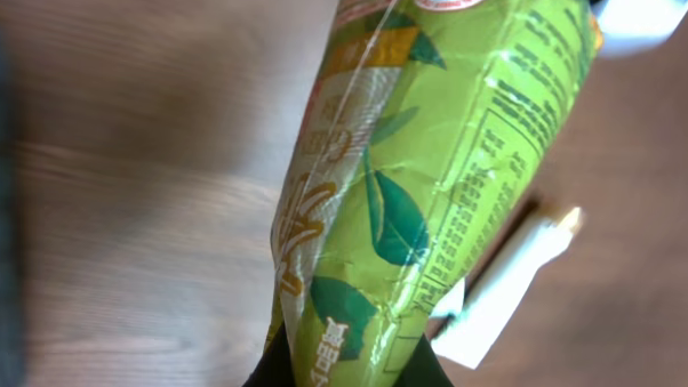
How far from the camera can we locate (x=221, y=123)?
31.7 centimetres

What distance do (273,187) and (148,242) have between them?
4.68 inches

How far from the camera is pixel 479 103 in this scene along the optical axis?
0.211ft

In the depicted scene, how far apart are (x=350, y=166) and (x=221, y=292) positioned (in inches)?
12.53

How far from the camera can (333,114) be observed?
7.8 centimetres

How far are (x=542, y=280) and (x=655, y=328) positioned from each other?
24.8 centimetres

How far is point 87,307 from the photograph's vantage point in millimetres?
318

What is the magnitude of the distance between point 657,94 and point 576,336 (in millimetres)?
326

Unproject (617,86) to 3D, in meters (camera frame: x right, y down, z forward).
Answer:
(0.318, -0.125, 0.431)

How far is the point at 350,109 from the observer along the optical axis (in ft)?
0.244

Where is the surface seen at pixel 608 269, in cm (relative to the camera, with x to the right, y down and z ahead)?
(35.2, 10.2, 49.4)

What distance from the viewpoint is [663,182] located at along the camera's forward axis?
487mm

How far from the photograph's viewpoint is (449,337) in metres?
0.421

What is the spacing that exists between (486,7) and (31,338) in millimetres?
414

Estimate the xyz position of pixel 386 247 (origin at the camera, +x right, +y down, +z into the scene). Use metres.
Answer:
(0.007, 0.009, 0.065)

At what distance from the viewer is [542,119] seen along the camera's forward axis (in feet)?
0.231

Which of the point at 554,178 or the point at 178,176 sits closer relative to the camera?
the point at 178,176

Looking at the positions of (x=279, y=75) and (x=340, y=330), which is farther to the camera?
(x=279, y=75)

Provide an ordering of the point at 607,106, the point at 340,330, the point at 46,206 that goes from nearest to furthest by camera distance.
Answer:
the point at 340,330
the point at 46,206
the point at 607,106

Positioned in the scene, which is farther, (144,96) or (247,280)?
(247,280)

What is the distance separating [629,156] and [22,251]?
2.107 ft

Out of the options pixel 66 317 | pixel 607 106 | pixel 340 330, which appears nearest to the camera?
pixel 340 330

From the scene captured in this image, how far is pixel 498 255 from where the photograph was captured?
433 millimetres
